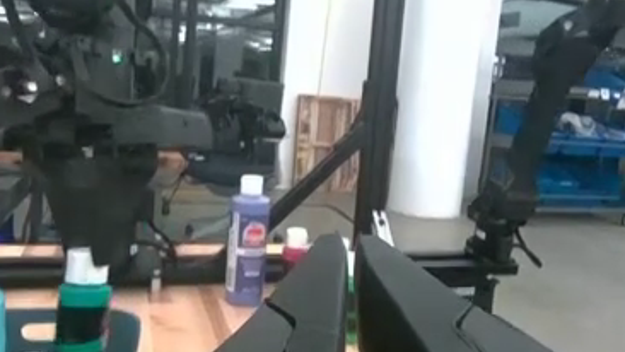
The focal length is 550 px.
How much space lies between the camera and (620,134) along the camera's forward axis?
15.867 ft

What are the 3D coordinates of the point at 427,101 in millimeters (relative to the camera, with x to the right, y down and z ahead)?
(835, -540, 4005)

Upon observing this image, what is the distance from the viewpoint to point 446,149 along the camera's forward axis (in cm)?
403.9

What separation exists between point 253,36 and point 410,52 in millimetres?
1143

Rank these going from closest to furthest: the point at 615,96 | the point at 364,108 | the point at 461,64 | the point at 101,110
the point at 101,110, the point at 364,108, the point at 461,64, the point at 615,96

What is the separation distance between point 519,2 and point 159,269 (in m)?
4.83

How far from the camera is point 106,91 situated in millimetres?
340

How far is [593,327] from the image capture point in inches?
106.31

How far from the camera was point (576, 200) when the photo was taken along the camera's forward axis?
480.0 centimetres

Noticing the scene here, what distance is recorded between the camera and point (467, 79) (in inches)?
156.14

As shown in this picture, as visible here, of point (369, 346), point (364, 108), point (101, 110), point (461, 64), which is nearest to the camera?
point (369, 346)

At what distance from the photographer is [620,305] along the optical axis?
9.925ft

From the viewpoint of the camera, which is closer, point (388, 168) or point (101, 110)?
point (101, 110)

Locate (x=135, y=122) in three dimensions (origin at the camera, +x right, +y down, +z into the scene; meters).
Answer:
(-0.108, -0.033, 0.336)

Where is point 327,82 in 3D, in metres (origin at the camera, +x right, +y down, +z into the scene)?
(0.107, -0.689, 4.081)

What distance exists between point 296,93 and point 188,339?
11.599 ft

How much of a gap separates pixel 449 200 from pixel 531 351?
415.5cm

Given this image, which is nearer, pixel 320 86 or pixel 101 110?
pixel 101 110

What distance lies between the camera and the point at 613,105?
481.0cm

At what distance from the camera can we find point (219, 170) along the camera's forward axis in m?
2.48

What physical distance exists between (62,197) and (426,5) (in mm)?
3893

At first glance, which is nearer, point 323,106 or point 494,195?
point 494,195

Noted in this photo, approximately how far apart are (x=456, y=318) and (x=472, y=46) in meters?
4.12
